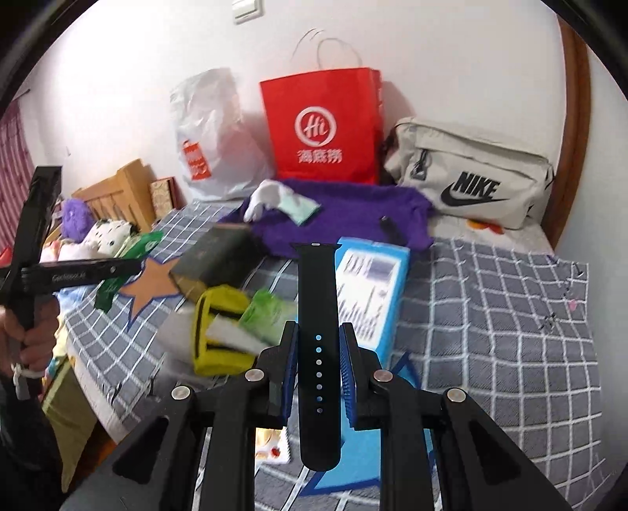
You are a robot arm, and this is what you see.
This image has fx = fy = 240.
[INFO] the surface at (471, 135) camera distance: 33.3 centimeters.
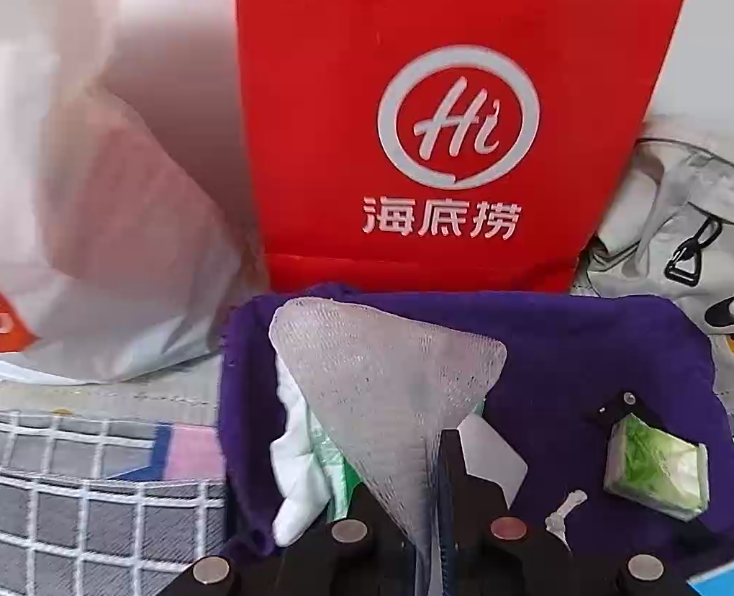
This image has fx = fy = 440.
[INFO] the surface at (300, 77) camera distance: 19.6 centimeters.
